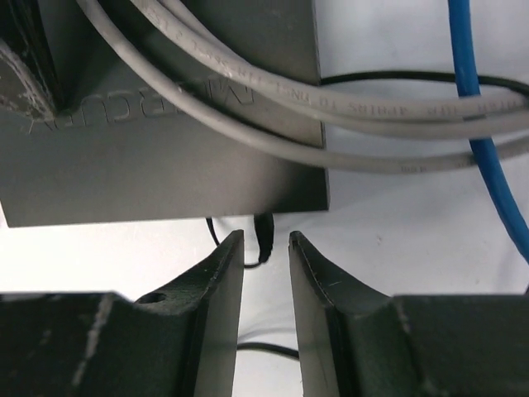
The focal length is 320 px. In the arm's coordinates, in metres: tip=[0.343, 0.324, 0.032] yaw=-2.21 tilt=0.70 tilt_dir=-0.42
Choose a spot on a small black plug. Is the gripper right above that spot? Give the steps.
Small black plug: at (264, 231)
Spot straight below the gripper: (268, 233)
Offset right in the picture ≈ -0.002 m
Offset up in the picture ≈ 0.001 m
Picture right, in the arm's axes = (cos(yaw), sin(yaw)) = (cos(-2.21), sin(-2.21)) = (-0.597, -0.803)
Picture up, in the arm's axes = (-sin(yaw), cos(yaw)) = (0.803, -0.597)
Move = offset right * picture right + offset up * picture up = -0.002 * (-0.597, -0.803) + 0.001 * (0.803, -0.597) = (0.002, 0.001) m
New position = tip + move = (0.343, 0.324) + (0.002, 0.001) = (0.345, 0.325) m
Length of the move = sqrt(0.002^2 + 0.001^2) = 0.002 m
Lined up (within 0.02 m)? 0.002 < 0.02, so yes
